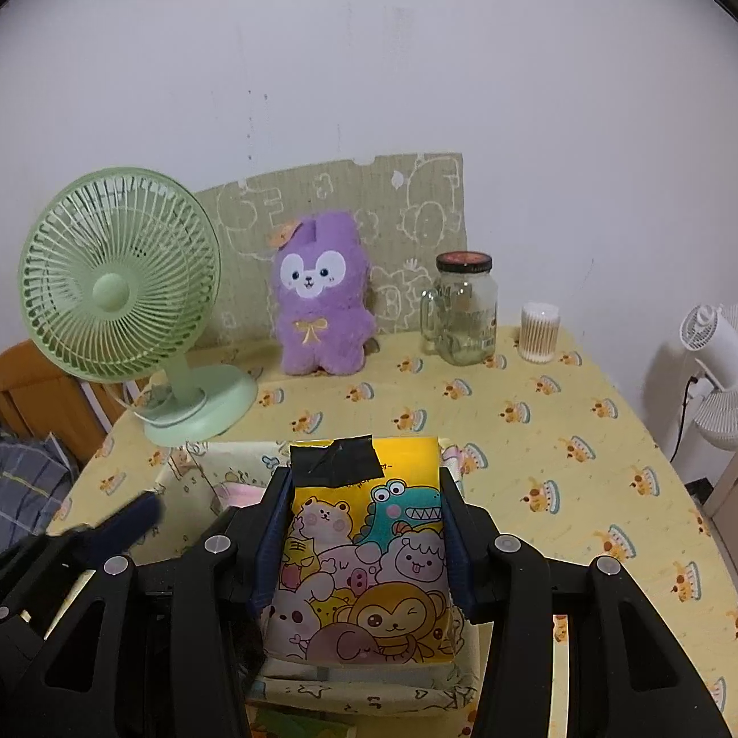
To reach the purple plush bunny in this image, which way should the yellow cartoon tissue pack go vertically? Up.
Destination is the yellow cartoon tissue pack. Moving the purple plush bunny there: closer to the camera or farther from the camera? Closer.
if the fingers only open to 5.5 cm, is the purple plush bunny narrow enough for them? No.
